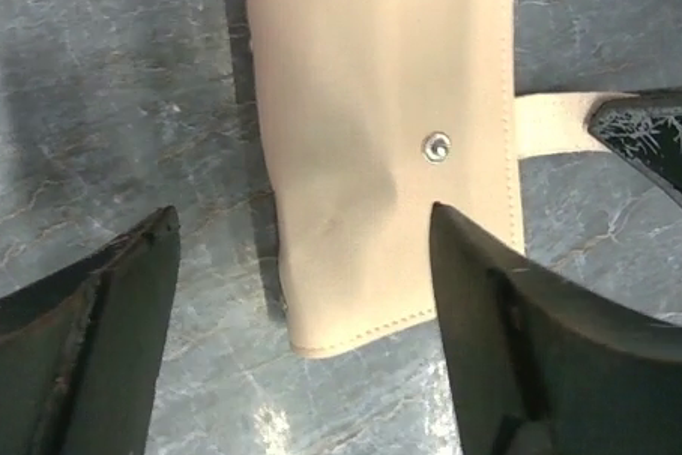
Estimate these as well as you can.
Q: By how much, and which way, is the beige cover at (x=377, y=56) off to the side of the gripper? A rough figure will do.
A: Right 0.02 m.
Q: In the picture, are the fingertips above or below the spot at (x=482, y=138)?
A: Below.
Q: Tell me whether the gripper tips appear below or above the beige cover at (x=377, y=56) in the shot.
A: Below.
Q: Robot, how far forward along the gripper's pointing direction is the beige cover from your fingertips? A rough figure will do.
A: About 0.04 m.
